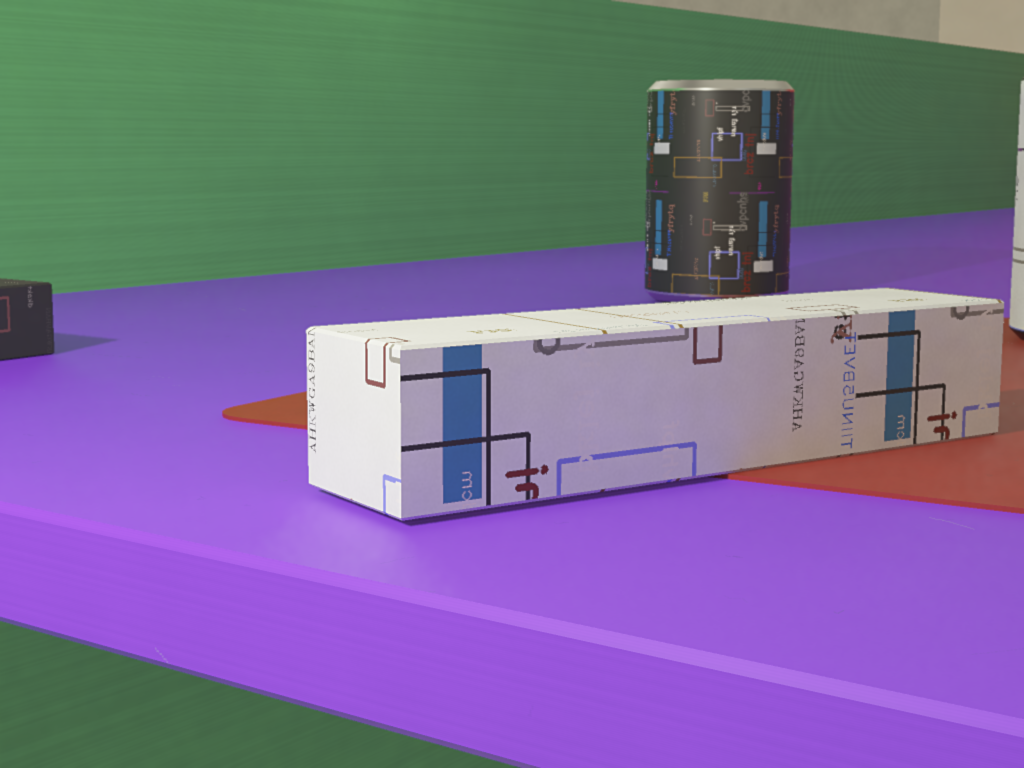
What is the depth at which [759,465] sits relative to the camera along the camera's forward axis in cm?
40.5

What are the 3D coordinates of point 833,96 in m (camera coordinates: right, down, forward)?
(0.315, -0.282, 1.603)

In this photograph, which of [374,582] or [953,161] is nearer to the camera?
[374,582]

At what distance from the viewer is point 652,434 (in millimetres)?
385

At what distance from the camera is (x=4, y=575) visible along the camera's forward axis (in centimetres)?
37.3

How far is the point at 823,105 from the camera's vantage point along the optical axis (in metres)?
1.587

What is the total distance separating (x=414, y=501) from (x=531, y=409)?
0.035 meters

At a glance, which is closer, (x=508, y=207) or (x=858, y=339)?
(x=858, y=339)

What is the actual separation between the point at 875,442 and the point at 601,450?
0.090m

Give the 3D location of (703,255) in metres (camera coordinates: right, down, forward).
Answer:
(0.095, -0.063, 0.807)

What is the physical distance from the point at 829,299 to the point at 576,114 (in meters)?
0.822

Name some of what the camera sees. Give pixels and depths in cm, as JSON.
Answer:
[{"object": "can", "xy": [718, 189], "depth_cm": 80.1}]

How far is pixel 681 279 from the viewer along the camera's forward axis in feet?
2.670

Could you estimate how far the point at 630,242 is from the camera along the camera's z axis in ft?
4.343

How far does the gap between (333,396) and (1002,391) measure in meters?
0.259

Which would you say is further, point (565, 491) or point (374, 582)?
point (565, 491)

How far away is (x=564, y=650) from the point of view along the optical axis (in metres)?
0.280

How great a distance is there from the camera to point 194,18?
93.2 cm
